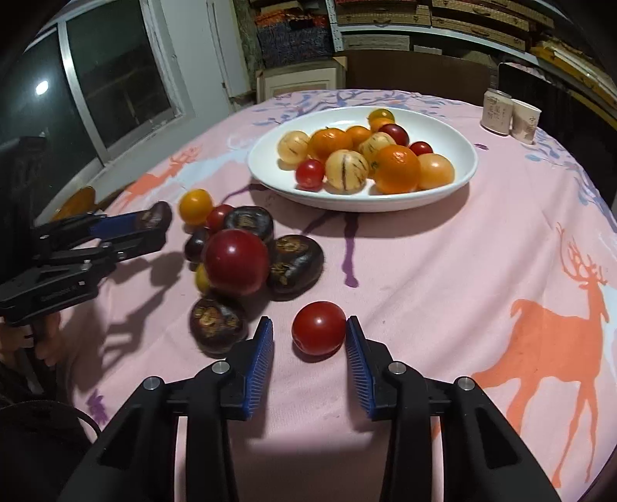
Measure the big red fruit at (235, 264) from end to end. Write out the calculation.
Real size ≈ 3.7 cm
Endpoints: (227, 293), (245, 230)
Size in the image = √((245 − 227)² + (293 − 230)²) = 66 px
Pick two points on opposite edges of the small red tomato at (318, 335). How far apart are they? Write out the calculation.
Real size ≈ 3.1 cm
Endpoints: (318, 301), (318, 359)
Size in the image = 359 − 301 = 58 px
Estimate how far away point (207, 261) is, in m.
0.125
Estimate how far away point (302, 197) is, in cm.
17.5
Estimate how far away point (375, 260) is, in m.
0.164
